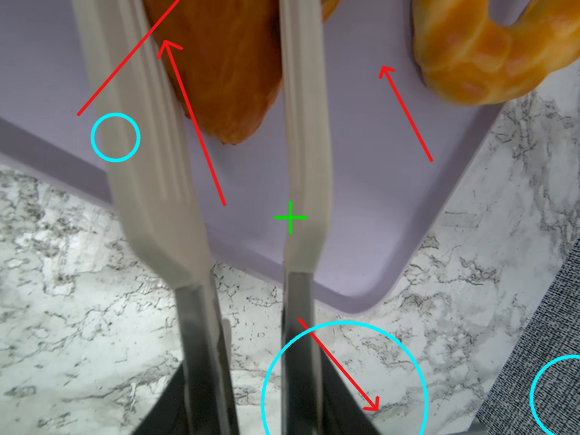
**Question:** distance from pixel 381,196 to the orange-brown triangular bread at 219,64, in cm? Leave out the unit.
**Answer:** 13.4

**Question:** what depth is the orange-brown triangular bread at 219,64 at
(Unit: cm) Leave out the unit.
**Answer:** 7.3

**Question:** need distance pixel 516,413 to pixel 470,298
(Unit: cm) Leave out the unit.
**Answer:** 30.5

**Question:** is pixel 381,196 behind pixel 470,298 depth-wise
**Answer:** no

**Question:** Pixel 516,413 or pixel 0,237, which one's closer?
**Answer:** pixel 0,237

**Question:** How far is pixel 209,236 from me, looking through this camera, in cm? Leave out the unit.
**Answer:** 12.1

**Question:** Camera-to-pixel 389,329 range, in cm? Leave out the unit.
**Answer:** 23.3

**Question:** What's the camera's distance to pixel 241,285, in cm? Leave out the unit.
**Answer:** 14.3

